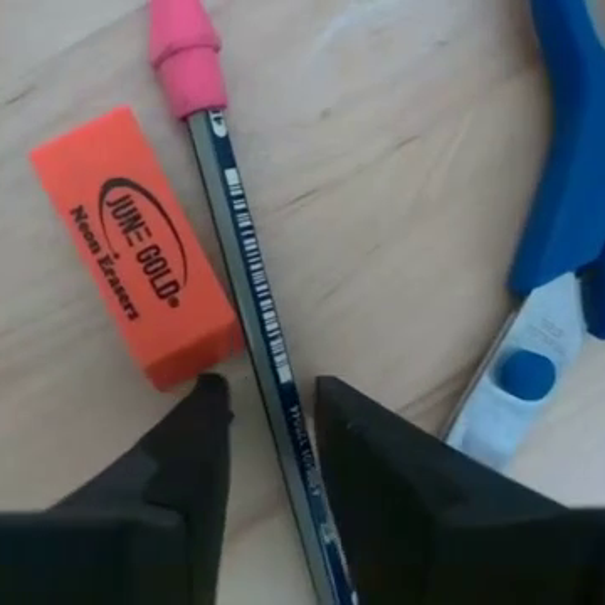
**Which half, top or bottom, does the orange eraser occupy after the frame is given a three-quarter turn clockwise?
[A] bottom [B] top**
[A] bottom

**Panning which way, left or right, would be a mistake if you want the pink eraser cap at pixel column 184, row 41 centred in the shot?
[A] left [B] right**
[B] right

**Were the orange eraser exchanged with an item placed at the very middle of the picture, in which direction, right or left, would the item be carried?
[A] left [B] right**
[A] left

